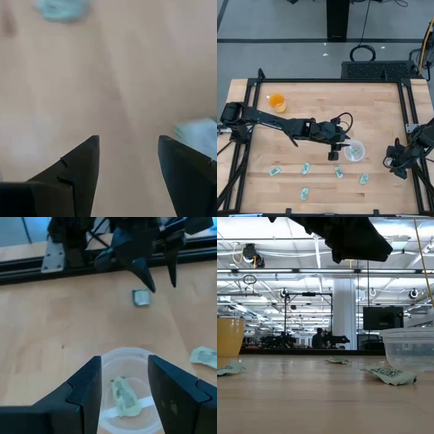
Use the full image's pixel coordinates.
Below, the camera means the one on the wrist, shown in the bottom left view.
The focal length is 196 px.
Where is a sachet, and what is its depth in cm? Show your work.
Pixel: (123, 395)
Endpoints: (119, 377), (131, 416)
Apparent size = √((131 - 119)² + (416 - 377)²) = 41 px
Real size ≈ 5.0 cm
Distance = focal length · real size / apparent size = 196 · 5.0 / 41 = 23.9 cm
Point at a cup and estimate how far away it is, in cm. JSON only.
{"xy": [121, 359], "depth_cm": 25.7}
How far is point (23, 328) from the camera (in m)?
0.37
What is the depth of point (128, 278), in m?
0.44
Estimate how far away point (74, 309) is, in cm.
38.9
